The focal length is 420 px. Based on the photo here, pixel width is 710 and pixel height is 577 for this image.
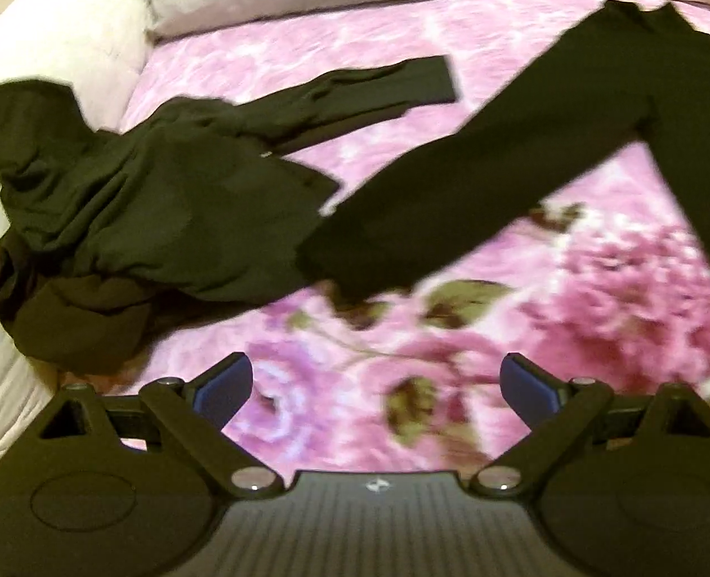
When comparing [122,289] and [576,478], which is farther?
[122,289]

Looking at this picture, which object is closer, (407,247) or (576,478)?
(576,478)

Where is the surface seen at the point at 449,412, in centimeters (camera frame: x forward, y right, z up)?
(32.7, 7.5, -10.1)

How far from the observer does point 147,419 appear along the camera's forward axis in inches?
3.44

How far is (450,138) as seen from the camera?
0.429 meters

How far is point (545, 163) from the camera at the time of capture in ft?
1.339

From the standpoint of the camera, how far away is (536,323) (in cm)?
34.6

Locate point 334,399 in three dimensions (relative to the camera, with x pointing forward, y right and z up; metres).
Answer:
(0.348, -0.018, -0.094)

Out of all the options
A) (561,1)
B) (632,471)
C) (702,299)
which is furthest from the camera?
(561,1)

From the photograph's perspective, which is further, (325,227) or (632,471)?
(325,227)

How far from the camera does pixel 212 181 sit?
394mm

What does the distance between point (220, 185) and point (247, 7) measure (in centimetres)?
48.5

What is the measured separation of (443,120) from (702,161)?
0.344 metres

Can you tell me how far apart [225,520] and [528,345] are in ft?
1.081

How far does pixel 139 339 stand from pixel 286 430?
0.189 metres

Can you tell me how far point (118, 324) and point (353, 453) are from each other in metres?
0.242

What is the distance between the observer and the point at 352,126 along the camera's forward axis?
1.611 ft

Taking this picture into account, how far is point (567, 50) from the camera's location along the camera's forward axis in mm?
508

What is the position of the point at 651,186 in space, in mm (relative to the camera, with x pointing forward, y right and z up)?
(383, 335, 112)

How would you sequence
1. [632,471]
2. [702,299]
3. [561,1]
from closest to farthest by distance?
[632,471] < [702,299] < [561,1]

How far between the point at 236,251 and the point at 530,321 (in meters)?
0.274

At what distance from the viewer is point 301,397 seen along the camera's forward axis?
1.162 ft

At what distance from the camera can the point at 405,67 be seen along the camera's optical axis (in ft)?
1.776
